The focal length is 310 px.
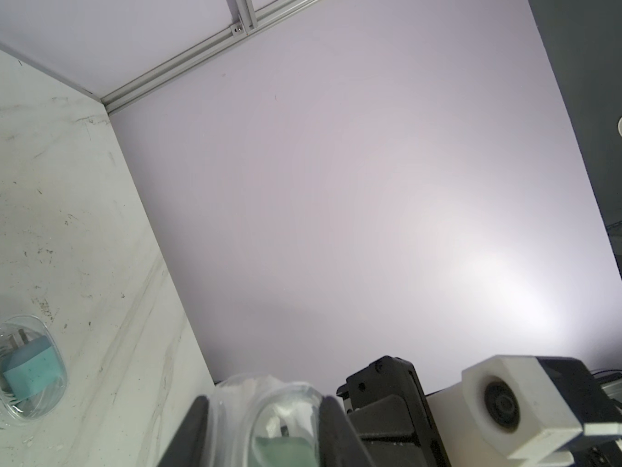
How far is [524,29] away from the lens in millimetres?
739

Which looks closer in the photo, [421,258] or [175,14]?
[175,14]

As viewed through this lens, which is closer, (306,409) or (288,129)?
(306,409)

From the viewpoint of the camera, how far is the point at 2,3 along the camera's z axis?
0.403 metres

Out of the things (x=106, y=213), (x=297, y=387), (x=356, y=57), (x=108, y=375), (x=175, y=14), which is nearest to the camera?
(x=297, y=387)

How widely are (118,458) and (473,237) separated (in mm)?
788

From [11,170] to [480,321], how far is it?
94.3cm

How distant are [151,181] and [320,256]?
465 millimetres

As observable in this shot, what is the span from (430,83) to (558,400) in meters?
0.728

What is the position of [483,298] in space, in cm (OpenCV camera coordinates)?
(39.4, 14.2, 78.6)

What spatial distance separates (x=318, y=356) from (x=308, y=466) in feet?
2.479

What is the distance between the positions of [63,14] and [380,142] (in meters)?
0.650

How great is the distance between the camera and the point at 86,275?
438 mm

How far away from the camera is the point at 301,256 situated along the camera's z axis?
2.529ft

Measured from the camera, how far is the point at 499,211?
76.9 cm

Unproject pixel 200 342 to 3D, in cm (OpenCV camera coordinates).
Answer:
(-29.3, 26.8, 77.9)

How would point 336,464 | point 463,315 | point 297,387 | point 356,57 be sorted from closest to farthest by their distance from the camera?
point 336,464, point 297,387, point 356,57, point 463,315

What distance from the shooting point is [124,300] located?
0.503 m

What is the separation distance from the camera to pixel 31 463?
0.277 m

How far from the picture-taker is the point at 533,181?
0.763m

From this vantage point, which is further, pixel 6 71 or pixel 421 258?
pixel 421 258

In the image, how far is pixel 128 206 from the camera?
0.624m

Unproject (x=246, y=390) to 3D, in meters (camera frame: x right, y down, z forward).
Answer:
(-0.020, 0.043, 0.089)
